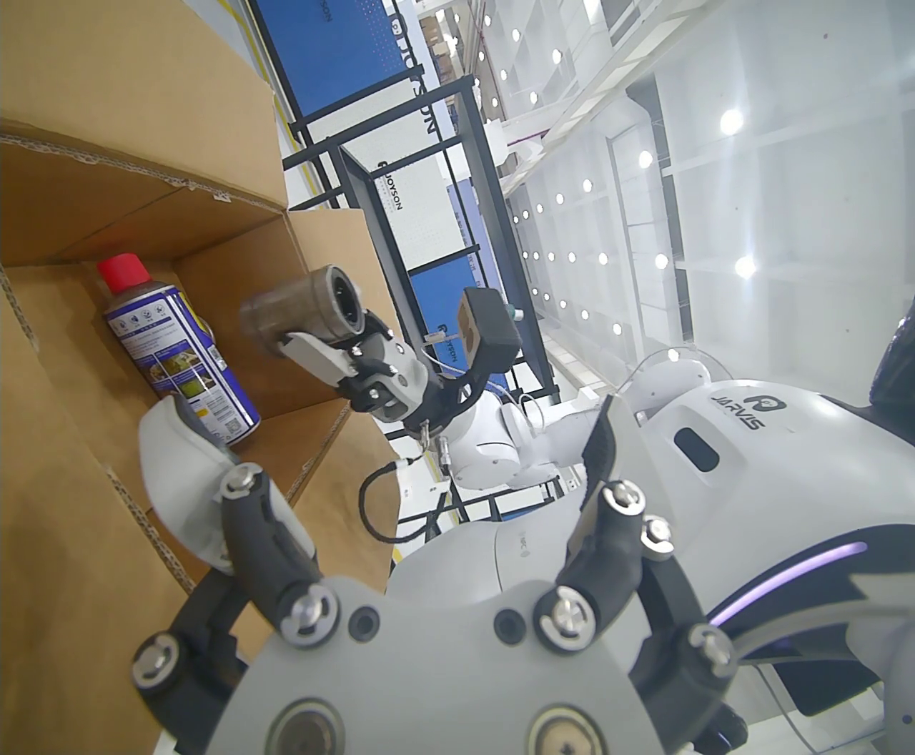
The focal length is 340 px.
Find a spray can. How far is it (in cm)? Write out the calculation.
Pixel: (169, 344)
Edge pixels: (111, 258), (236, 440)
Size in pixels = sqrt((236 - 111)**2 + (440 - 258)**2) = 221 px
Physical size ~ 19.2 cm
Distance = focal length * physical size / size in pixels = 340 * 19.2 / 221 = 29.5 cm
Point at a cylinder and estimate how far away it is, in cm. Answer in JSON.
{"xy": [322, 305], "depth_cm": 23.7}
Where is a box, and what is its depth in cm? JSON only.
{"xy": [138, 132], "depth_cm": 17.6}
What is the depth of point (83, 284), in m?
0.279
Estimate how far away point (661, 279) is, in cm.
515.9
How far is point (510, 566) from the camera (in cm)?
41.3
